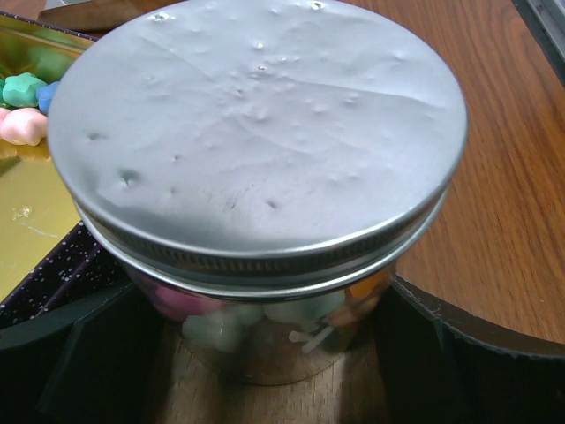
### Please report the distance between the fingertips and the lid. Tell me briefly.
The separation between the fingertips and the lid measures 9.4 cm.

